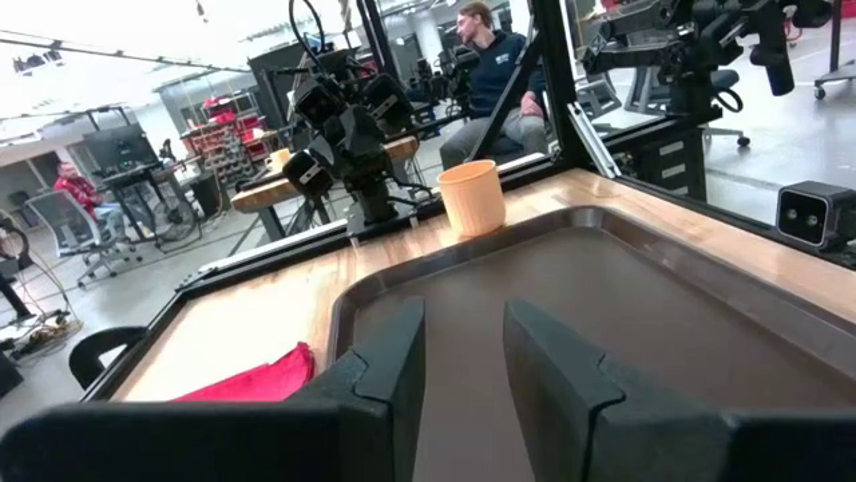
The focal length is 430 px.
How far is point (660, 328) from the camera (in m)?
0.339
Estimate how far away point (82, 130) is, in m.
4.607
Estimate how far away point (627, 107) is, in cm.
311.1
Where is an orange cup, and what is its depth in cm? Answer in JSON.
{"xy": [471, 192], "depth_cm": 59.2}
